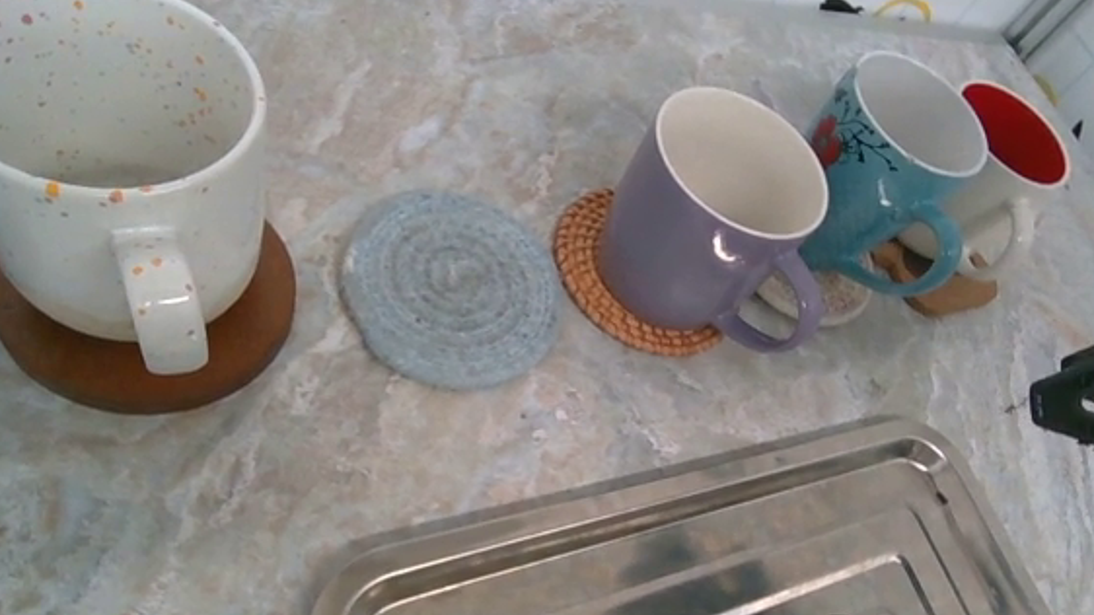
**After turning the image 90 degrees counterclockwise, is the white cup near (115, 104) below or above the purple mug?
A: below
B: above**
A

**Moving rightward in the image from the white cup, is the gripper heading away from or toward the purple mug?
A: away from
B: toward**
B

